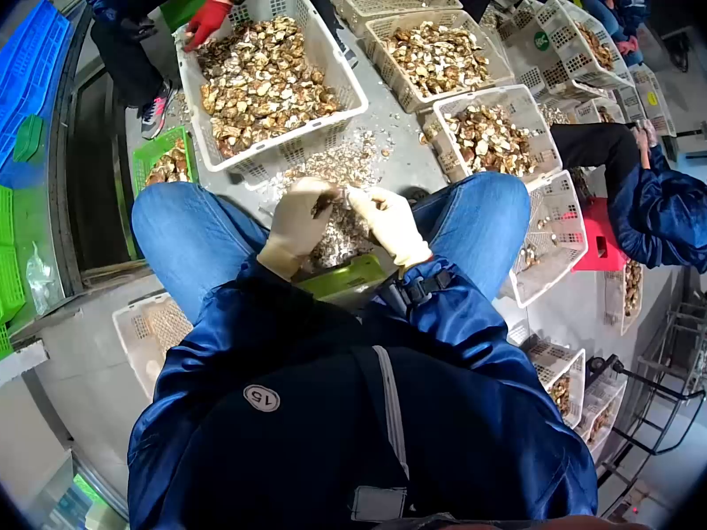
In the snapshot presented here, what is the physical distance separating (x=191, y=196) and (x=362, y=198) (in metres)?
0.27

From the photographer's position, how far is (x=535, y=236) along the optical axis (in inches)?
35.98

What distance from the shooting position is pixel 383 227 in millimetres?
381

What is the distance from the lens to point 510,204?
1.188ft

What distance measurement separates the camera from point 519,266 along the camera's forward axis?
921mm

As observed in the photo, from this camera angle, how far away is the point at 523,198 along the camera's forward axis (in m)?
0.36

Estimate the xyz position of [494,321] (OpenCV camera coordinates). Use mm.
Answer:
(204, 83, 349)

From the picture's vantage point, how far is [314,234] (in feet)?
1.23

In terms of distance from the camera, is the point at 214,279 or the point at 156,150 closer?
the point at 214,279

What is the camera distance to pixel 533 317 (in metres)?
1.03

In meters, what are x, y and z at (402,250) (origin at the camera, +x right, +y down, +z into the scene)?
(0.068, -0.020, 0.371)

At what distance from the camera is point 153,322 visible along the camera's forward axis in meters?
0.74

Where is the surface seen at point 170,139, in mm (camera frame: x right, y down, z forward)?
(-591, -400, 662)

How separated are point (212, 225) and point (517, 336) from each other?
3.743ft

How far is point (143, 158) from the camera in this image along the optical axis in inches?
24.32

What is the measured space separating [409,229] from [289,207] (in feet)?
0.57

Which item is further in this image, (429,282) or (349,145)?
(349,145)

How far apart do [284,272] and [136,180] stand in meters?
0.69

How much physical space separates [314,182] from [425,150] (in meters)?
0.63

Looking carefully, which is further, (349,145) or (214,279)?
(349,145)

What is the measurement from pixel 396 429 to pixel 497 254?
0.31 m
